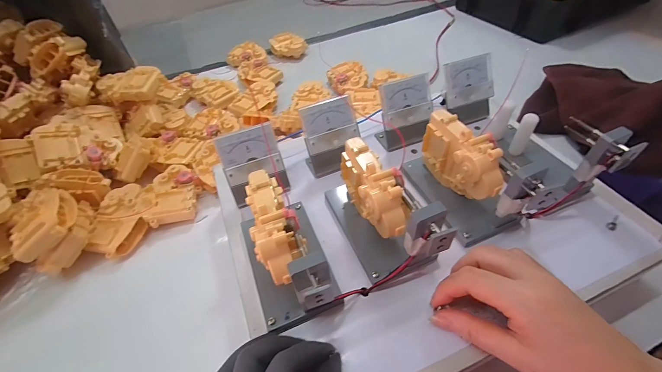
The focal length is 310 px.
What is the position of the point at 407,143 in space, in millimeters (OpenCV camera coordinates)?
(101, -56, 405)

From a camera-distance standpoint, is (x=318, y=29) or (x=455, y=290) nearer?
(x=455, y=290)

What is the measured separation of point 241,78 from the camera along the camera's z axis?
0.641 m

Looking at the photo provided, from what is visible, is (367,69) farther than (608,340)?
Yes

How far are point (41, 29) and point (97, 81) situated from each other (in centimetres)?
9.7

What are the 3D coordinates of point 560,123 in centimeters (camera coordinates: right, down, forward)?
(36.6, -9.9, 49.0)

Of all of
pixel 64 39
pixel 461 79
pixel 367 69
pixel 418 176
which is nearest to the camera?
pixel 418 176

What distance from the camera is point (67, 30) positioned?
49.6 cm

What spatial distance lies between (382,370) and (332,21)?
919mm

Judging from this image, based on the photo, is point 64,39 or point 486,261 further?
point 64,39

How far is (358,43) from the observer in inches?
27.72

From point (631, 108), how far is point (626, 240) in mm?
221

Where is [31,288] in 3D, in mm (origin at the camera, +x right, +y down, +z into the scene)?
(-368, 126, 377)

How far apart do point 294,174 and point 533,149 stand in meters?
0.297

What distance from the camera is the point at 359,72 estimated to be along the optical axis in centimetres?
61.6

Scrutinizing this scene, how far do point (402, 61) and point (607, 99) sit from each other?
398 mm

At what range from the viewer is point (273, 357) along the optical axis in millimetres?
221

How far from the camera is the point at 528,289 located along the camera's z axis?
0.696 feet

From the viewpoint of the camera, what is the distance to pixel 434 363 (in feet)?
0.791

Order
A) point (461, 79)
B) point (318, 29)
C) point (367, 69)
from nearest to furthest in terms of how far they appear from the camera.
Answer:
point (461, 79) → point (367, 69) → point (318, 29)

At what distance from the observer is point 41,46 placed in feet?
1.467

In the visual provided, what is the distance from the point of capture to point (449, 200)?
1.090 ft
